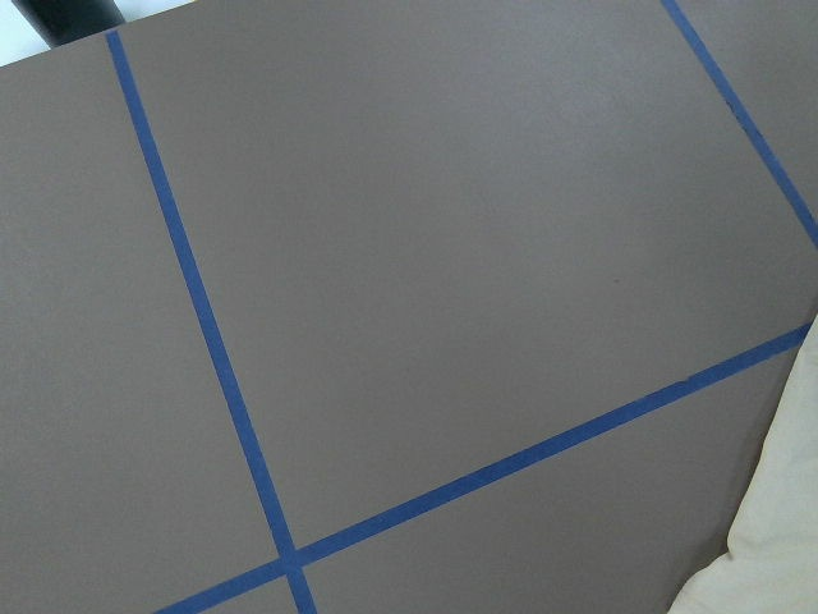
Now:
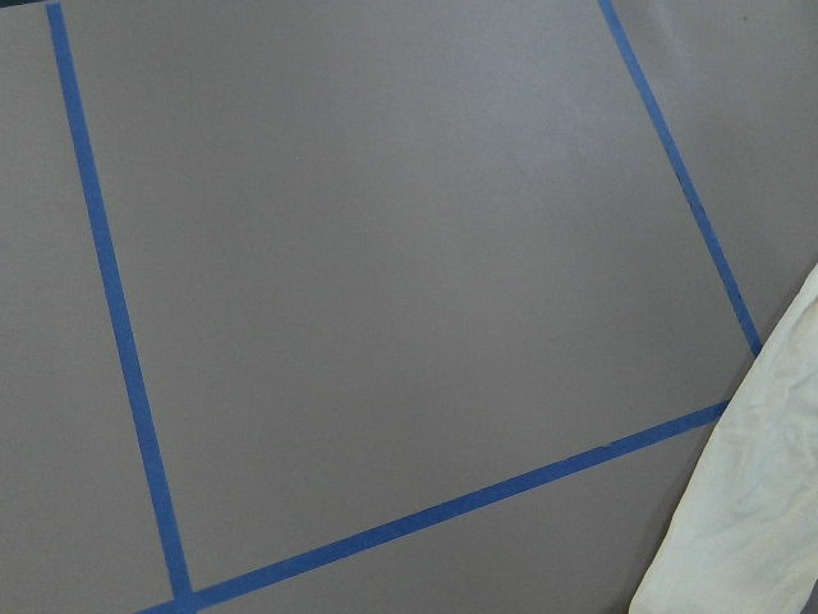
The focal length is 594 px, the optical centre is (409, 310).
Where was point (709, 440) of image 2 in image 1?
[794, 365]
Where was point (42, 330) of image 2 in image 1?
[136, 324]
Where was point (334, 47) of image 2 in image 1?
[368, 31]
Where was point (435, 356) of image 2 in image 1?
[500, 309]
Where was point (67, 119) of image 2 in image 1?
[135, 133]
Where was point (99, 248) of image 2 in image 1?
[176, 245]
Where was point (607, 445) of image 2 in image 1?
[686, 380]
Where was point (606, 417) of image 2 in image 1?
[681, 352]
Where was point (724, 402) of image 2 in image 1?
[806, 325]
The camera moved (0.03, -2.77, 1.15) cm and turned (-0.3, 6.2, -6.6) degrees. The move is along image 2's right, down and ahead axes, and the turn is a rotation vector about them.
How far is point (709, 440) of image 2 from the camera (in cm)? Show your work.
In image 1: (794, 365)
Lens distortion: small
Corrected for the turn = (794, 365) rotated by (0.3, -6.2, 6.6) degrees = (700, 396)
Disparity in y = 396 - 440 = -44 px
Pixels from centre = 396 - 310 = 86 px
Depth = (focal length * move down - pixels from centre * move ahead) / disparity = (594 * (-2.77) - 86 * 1.15) / (-44) = (-1645.38 - 98.9) / (-44) = -1744.28 / (-44) = 39.6 cm
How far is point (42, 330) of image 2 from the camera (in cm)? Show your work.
In image 1: (136, 324)
Lens distortion: small
Corrected for the turn = (136, 324) rotated by (0.3, -6.2, 6.6) degrees = (54, 284)
Disparity in y = 284 - 330 = -46 px
Pixels from centre = 284 - 310 = -26 px
Depth = (focal length * move down - pixels from centre * move ahead) / disparity = (594 * (-2.77) - (-26) * 1.15) / (-46) = (-1645.38 - (-29.9)) / (-46) = -1615.48 / (-46) = 35.1 cm
